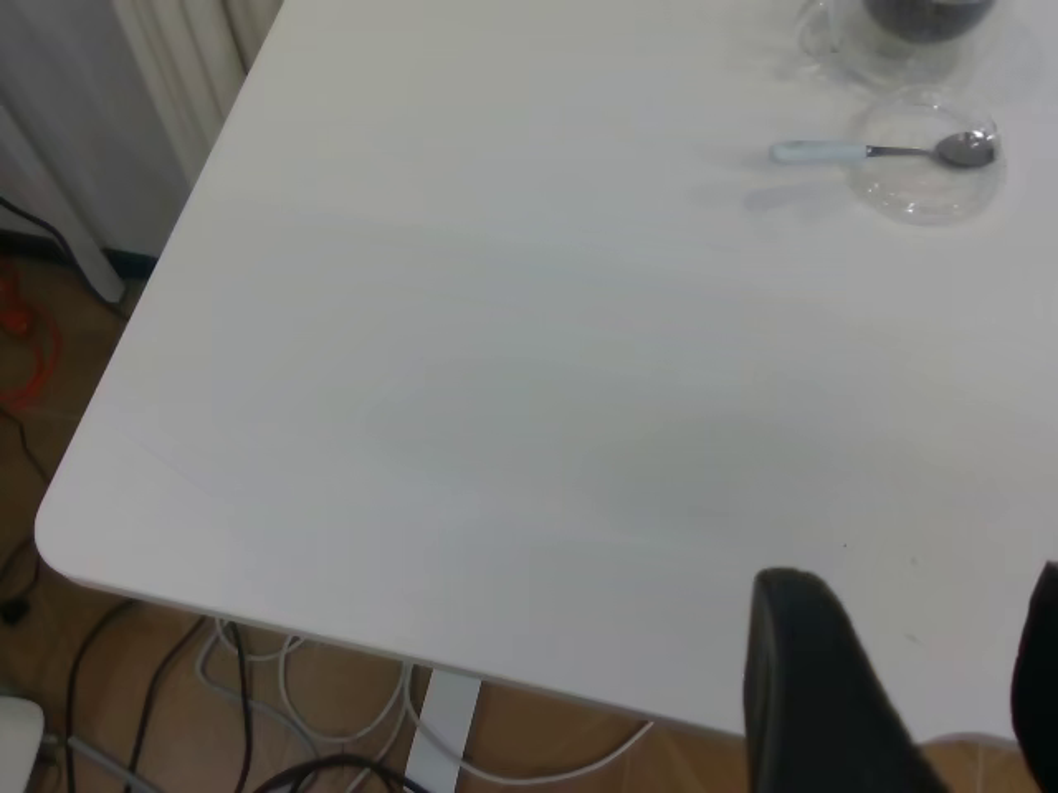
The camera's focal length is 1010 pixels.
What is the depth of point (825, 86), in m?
0.602
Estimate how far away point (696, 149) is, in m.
0.586
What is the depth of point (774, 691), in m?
0.104
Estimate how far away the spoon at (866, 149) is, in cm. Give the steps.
True size: about 12.6 cm
Edge pixels: (771, 149), (996, 149)
Apparent size = 996 - 771 = 225 px
Distance from the camera = focal length * true size / apparent size = 1010 * 12.6 / 225 = 56.6 cm
